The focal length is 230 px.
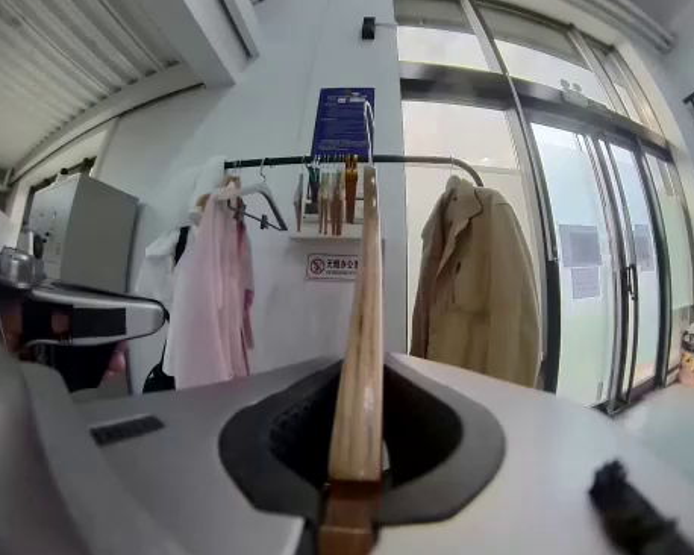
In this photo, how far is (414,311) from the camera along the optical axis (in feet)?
2.82

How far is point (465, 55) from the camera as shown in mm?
1431

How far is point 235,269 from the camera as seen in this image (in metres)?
0.67

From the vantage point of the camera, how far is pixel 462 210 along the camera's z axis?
54.4 centimetres

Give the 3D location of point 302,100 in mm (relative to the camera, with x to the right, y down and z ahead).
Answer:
(-275, -987, 1057)

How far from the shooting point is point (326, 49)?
1.07m

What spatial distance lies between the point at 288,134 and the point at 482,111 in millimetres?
1585

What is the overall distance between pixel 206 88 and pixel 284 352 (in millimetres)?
1805

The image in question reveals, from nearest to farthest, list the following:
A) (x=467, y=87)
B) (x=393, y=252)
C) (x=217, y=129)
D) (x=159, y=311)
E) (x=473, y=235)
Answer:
(x=159, y=311)
(x=473, y=235)
(x=393, y=252)
(x=217, y=129)
(x=467, y=87)

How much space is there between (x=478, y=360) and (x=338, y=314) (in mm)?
632

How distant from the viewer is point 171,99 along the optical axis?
1224mm

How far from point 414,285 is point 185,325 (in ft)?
2.86

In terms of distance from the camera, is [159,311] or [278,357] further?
[278,357]

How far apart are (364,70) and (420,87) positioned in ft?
2.07

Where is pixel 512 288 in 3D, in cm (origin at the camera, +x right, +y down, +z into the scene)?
(31.8, 3.2, 38.2)

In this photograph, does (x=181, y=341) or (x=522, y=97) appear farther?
(x=522, y=97)

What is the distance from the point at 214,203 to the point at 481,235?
0.65 m

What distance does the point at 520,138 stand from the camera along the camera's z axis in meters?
1.23

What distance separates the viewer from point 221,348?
1.611ft

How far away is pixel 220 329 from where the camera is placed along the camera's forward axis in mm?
512

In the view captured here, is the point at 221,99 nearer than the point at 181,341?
No

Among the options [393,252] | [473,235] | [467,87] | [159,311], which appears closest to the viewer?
[159,311]

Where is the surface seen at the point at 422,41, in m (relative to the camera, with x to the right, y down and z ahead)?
(0.722, -2.335, 1.486)
